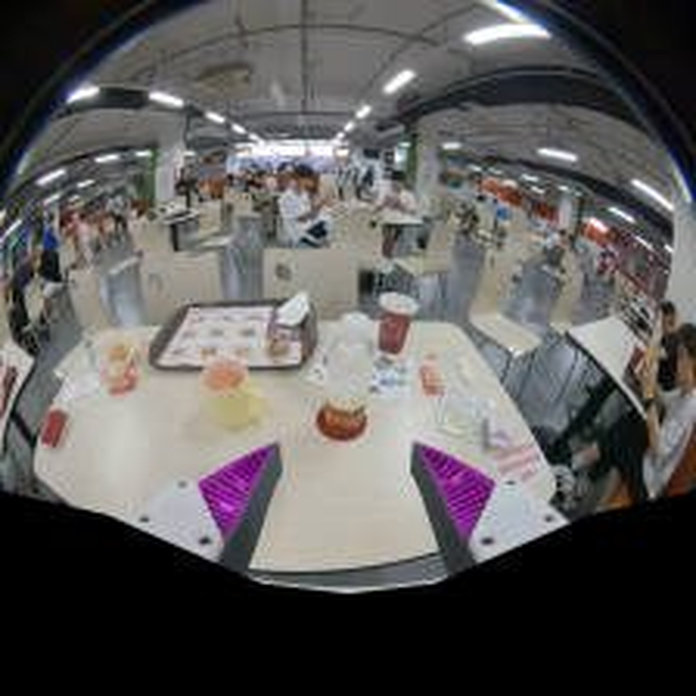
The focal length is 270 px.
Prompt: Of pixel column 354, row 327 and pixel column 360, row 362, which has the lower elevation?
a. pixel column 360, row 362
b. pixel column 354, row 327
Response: a

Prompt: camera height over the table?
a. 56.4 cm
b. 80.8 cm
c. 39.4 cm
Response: c

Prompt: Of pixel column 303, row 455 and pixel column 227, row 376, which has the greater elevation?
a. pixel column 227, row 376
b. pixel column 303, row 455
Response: a

